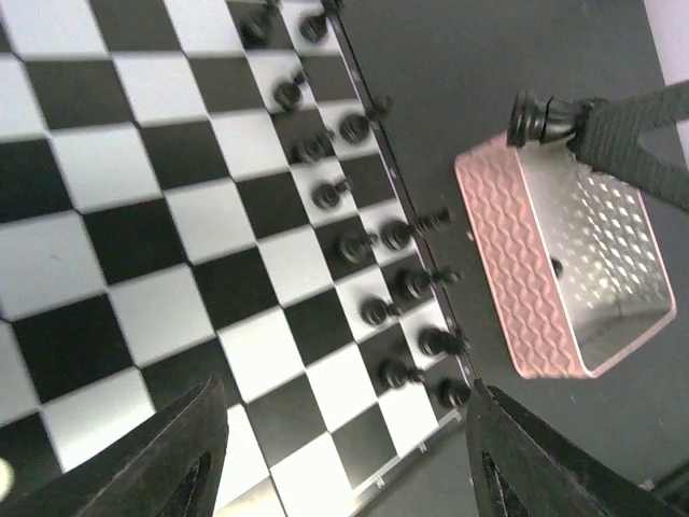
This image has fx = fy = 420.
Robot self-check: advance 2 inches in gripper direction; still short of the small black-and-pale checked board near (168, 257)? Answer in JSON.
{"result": true}
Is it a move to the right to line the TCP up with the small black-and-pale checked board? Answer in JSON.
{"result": false}
